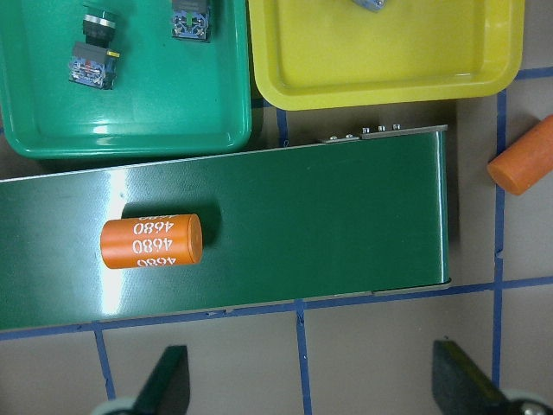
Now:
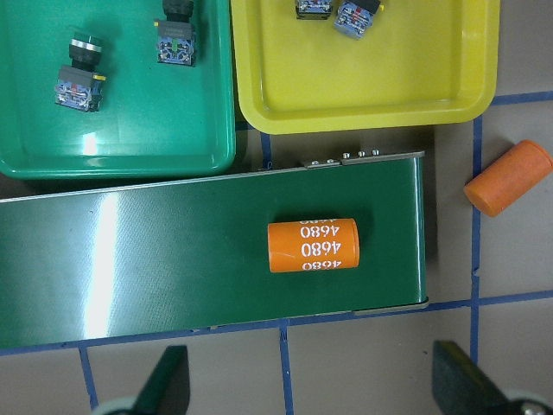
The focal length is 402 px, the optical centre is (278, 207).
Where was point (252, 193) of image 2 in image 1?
[269, 169]
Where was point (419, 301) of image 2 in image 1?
[441, 281]
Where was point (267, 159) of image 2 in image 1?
[283, 137]
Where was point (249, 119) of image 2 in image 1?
[265, 95]
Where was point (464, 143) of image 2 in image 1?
[487, 120]
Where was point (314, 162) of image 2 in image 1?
[332, 138]
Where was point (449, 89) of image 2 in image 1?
[472, 62]
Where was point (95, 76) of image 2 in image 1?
[109, 52]
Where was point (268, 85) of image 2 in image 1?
[284, 60]
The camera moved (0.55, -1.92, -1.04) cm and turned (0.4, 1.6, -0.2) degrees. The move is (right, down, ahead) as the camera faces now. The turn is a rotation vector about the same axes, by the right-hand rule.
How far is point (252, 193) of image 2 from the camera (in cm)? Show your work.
Match in image 1: (269, 169)
Lens distortion: small
Without the rotation = (269, 169) rotated by (-0.4, -1.6, 0.2) degrees = (258, 172)
Parallax in y = 172 − 193 = -21 px
Pixels from centre = 172 − 207 = -35 px
Depth = (focal length × move down − pixels from centre × move ahead) / parallax = (402 × (-1.92) − (-35) × (-1.04)) / (-21) = (-771.84 − 36.4) / (-21) = -808.24 / (-21) = 38.5 cm
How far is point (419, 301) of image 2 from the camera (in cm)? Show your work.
Match in image 1: (441, 281)
Lens distortion: small
Without the rotation = (441, 281) rotated by (-0.4, -1.6, 0.2) degrees = (428, 284)
Parallax in y = 284 − 301 = -17 px
Pixels from centre = 284 − 207 = 77 px
Depth = (focal length × move down − pixels from centre × move ahead) / parallax = (402 × (-1.92) − 77 × (-1.04)) / (-17) = (-771.84 − (-80.08)) / (-17) = -691.76 / (-17) = 40.7 cm
